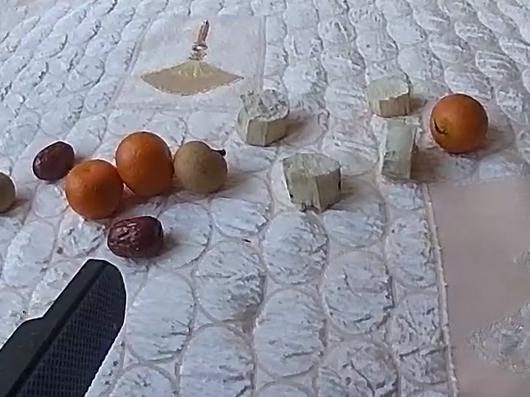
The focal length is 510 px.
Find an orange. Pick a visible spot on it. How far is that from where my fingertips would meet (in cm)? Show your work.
Where the fingertips would meet: pixel (330, 262), depth ≈ 12.9 cm
Orange: pixel (457, 123), depth ≈ 26.7 cm
Ahead = object depth − fingertip depth = 26.7 − 12.9 = 13.8 cm
Right of the fingertips ≈ 6.9 cm
Down from the fingertips ≈ -3.6 cm
Straight-line distance = √(ahead² + right² + down²) = √(13.8² + 6.9² + (-3.6)²) = 15.8 cm
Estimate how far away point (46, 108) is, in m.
0.323
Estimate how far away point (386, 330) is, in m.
0.198
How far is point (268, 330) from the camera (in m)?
0.199
